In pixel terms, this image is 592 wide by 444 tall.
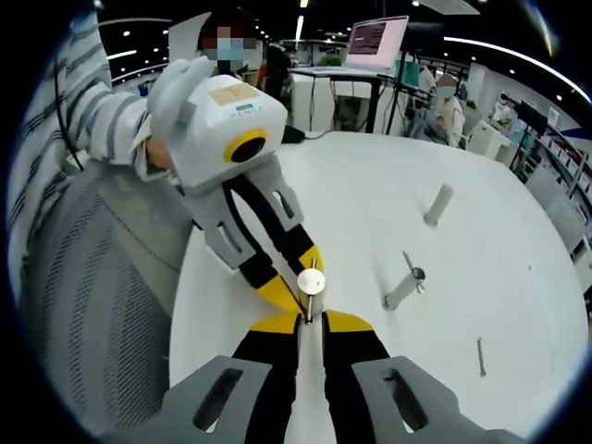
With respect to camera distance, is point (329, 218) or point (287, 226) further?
point (329, 218)

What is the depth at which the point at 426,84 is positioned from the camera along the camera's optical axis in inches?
93.78

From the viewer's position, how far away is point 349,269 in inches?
8.04

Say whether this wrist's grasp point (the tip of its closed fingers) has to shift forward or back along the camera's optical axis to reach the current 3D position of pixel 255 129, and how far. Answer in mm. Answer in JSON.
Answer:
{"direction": "back", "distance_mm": 38}

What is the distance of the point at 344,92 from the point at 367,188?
1721mm

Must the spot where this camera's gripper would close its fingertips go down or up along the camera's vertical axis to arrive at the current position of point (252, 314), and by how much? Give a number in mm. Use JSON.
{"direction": "down", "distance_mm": 22}

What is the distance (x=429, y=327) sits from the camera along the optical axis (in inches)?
6.02

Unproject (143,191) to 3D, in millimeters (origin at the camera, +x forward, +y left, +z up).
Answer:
(178, 199, 43)

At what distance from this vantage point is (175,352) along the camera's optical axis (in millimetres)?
129

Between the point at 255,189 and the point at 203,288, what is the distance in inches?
4.87

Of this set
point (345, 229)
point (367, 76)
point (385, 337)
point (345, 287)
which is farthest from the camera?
point (367, 76)

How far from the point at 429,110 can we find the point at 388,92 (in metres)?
0.497

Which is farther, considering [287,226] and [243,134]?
[287,226]

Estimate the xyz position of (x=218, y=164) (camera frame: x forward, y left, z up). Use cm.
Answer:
(9.6, 4.7, 3.4)

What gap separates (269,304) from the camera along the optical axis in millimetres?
176

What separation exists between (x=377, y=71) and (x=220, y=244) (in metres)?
0.641

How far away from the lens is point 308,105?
1.708 m

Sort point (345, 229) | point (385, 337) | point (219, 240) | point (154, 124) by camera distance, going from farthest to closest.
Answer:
point (345, 229), point (385, 337), point (219, 240), point (154, 124)

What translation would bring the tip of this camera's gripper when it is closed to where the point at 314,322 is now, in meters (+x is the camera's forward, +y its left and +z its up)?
(0.040, -0.005, -0.027)

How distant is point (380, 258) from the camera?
0.700ft

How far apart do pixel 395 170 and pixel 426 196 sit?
8.5 cm

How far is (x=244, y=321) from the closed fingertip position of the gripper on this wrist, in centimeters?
7.7

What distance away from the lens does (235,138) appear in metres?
0.084

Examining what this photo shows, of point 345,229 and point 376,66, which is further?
point 376,66

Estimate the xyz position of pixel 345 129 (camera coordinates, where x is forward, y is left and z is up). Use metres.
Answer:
(2.222, -0.500, 1.221)

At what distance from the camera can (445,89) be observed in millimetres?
1242

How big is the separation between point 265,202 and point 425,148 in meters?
0.523
